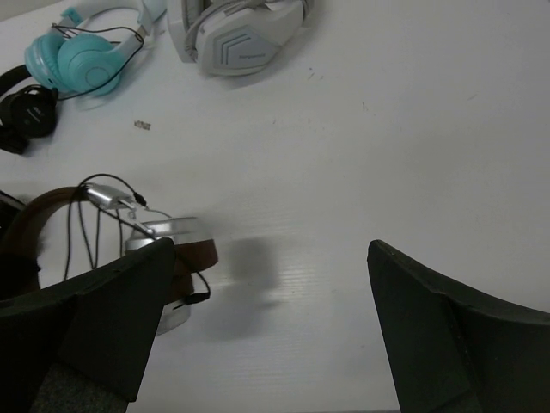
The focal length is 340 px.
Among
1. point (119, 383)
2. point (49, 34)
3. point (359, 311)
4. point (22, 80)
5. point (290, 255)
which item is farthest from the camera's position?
point (22, 80)

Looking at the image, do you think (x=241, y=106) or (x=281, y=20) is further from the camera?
(x=241, y=106)

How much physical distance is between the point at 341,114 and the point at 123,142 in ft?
1.050

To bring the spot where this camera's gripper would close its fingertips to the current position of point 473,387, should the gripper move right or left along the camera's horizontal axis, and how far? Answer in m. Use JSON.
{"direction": "right", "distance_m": 0.045}

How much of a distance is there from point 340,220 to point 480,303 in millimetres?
310

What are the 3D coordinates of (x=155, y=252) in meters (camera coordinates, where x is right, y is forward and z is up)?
(-0.049, 0.129, -0.019)

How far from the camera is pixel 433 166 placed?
37.8cm

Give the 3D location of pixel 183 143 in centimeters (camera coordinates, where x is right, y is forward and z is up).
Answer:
(-13.8, 47.0, 8.5)

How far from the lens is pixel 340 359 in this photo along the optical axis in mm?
349

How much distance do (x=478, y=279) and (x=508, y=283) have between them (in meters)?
0.027

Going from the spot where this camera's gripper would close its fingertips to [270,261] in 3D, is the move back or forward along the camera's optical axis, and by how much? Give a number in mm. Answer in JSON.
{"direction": "forward", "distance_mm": 246}

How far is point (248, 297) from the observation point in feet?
1.278

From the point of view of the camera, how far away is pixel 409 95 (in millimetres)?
408

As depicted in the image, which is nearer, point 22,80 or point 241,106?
point 241,106

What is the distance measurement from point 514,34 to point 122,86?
54.6cm

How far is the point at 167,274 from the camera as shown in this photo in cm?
14.3

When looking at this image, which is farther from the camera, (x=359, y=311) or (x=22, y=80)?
(x=22, y=80)

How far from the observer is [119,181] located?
0.480m

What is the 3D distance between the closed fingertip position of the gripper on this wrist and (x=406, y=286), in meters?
0.064

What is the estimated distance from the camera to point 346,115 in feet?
1.382

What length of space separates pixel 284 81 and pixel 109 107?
282mm

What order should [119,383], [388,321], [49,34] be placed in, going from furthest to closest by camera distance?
[49,34] → [388,321] → [119,383]

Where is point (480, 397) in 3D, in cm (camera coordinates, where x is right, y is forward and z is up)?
(4.1, 6.9, -4.0)

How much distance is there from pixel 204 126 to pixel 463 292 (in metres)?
0.433

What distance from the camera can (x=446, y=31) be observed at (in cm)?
42.0

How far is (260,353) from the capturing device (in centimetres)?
37.0

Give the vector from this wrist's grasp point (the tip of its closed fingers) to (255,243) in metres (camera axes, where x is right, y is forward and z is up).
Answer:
(-0.026, 0.256, -0.028)
